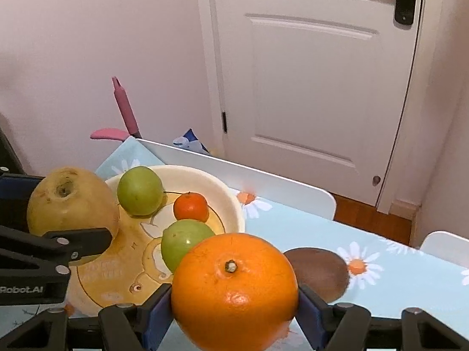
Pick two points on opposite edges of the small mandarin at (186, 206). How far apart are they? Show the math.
Real size ≈ 3.8 cm
Endpoints: (173, 205), (209, 208)
Size in pixels = √((209 − 173)² + (208 − 205)²) = 36 px
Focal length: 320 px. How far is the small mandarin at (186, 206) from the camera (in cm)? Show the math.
Distance from the camera = focal length × real size / size in pixels = 320 × 3.8 / 36 = 33.8 cm
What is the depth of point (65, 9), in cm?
61.4
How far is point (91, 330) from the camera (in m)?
0.09
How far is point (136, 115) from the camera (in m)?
1.03
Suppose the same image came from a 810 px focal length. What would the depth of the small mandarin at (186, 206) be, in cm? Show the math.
Distance from the camera = focal length × real size / size in pixels = 810 × 3.8 / 36 = 85.5 cm
